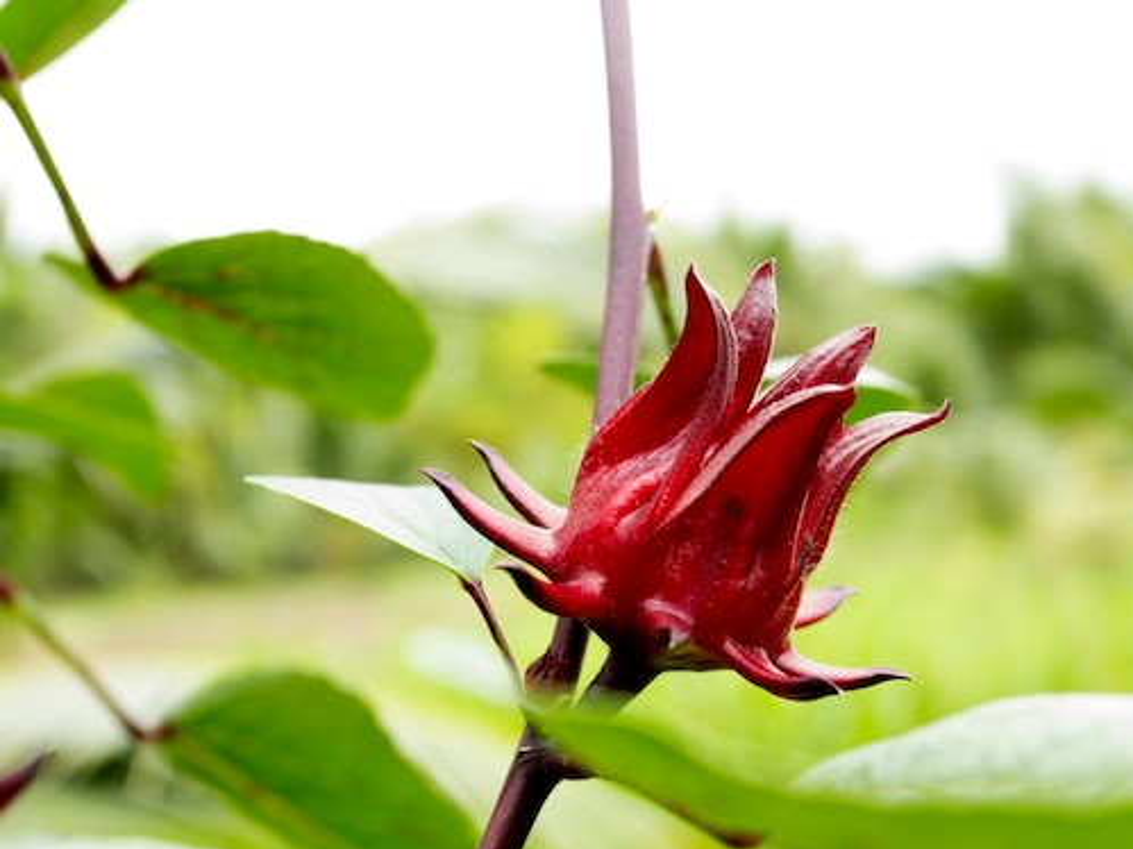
Before the grasp: does the hibiscus sabdariffa fruit at (x=707, y=505) fit within a 2.6 centimeters grip aperture? Yes or no? -> no
Length of the straight line joining the large green leaf at (x=332, y=795) and the pale green leaf at (x=393, y=516) in centimetres? Round it. -> approximately 7 centimeters
the large green leaf at (x=332, y=795) or the hibiscus sabdariffa fruit at (x=707, y=505) nearer to camera -> the hibiscus sabdariffa fruit
